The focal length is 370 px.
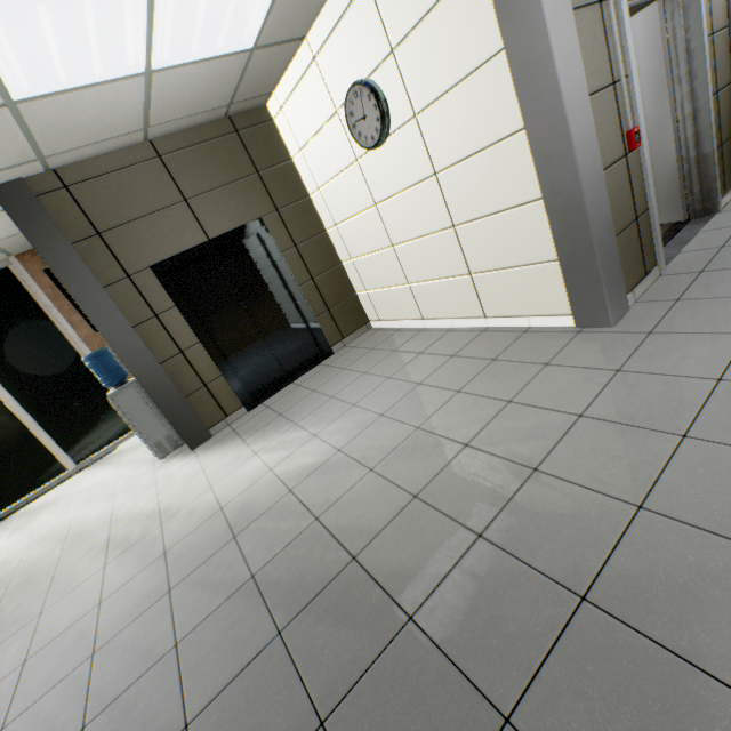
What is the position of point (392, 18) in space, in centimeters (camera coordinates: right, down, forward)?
(21, -273, 288)

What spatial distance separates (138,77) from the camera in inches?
117

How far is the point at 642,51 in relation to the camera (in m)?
3.63

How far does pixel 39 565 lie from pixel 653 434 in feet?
17.6

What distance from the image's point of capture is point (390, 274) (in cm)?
476

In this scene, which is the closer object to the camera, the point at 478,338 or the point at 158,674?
the point at 158,674

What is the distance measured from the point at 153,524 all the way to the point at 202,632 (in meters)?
1.69

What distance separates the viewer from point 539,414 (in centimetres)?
240

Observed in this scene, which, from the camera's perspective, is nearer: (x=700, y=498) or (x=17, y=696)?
(x=700, y=498)

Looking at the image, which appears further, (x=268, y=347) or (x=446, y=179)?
(x=268, y=347)

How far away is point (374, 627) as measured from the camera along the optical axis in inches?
65.2

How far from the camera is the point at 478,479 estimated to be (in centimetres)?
215

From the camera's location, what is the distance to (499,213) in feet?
10.2

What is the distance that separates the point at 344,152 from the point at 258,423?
330 centimetres

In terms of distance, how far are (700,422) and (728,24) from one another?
4495 millimetres

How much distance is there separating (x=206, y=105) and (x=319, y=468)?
13.2 feet

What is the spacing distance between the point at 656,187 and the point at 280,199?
4.52 metres

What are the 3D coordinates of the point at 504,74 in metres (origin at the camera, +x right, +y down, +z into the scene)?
(0.95, -2.00, 2.51)

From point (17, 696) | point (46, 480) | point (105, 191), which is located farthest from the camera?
point (46, 480)

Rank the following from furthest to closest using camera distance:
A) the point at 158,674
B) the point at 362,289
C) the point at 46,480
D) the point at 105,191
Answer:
the point at 46,480 → the point at 362,289 → the point at 105,191 → the point at 158,674

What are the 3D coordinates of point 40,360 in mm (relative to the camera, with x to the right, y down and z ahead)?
(-5307, -84, 5969)

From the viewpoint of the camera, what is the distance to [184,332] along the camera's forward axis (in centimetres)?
446

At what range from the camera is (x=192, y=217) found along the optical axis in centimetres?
439
